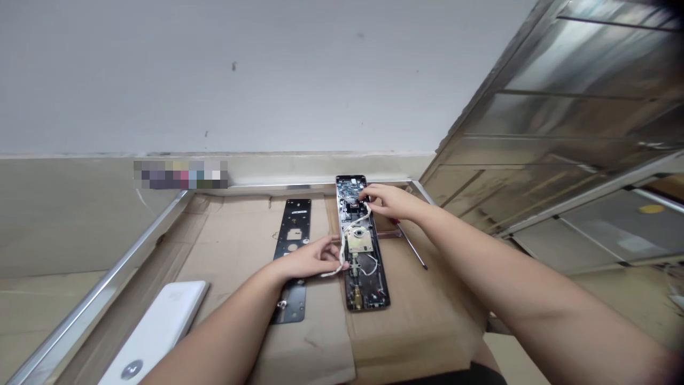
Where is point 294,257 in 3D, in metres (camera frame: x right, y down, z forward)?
(-0.084, 0.153, 0.305)

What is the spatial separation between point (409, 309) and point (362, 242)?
179 mm

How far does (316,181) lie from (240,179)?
0.197m

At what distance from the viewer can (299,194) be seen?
52.5 centimetres

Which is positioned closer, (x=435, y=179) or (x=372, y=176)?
(x=372, y=176)

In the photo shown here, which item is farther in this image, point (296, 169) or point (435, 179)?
point (435, 179)

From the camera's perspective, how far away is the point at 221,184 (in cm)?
43.3

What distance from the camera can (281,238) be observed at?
41.7cm

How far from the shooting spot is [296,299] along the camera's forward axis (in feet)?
1.057

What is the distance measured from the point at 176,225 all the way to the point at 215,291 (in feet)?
0.755

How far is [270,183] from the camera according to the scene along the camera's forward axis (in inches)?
17.44

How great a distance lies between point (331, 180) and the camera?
470 millimetres

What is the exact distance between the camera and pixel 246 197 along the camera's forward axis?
0.502 metres

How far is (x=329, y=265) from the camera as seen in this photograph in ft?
1.009

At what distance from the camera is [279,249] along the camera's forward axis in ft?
1.295

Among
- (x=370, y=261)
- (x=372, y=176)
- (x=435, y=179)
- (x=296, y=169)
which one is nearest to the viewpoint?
(x=370, y=261)

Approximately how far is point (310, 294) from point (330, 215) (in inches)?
9.44

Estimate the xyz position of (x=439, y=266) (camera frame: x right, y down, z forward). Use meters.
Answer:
(0.229, 0.223, 0.391)

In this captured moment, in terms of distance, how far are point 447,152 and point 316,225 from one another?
1.480 ft

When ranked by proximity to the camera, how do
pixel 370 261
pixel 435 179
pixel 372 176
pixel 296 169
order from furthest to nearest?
pixel 435 179 > pixel 372 176 > pixel 296 169 > pixel 370 261

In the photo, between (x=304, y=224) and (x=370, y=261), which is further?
(x=304, y=224)

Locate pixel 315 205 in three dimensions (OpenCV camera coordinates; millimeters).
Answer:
(-77, 47, 506)

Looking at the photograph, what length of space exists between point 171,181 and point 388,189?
511 mm
